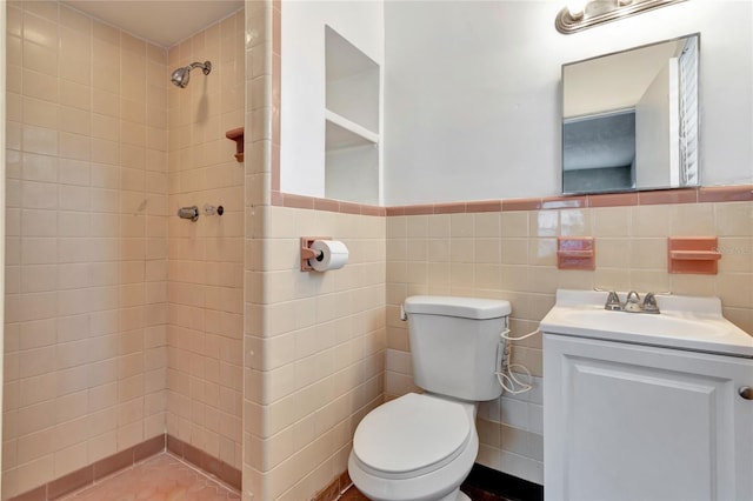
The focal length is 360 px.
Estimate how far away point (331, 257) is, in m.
1.364
